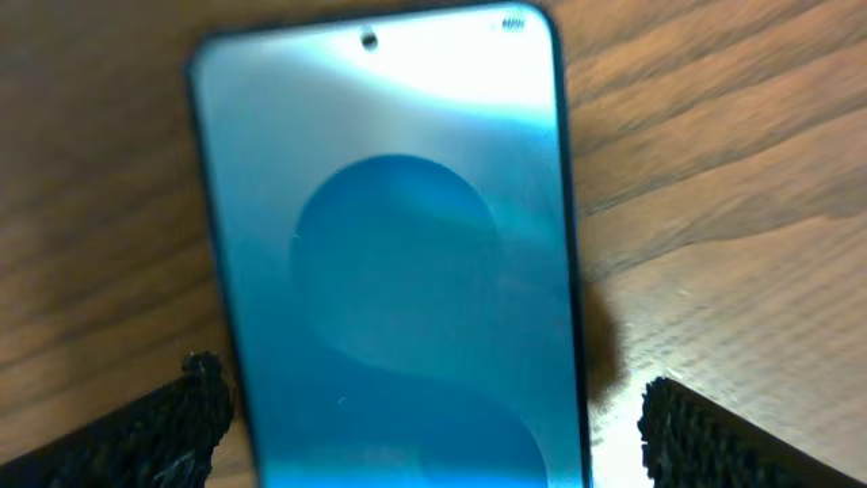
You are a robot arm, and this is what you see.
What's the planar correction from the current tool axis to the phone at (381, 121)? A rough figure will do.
Left 1 centimetre, then up 6 centimetres
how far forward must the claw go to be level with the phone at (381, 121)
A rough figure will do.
2 centimetres
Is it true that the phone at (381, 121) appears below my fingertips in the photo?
No
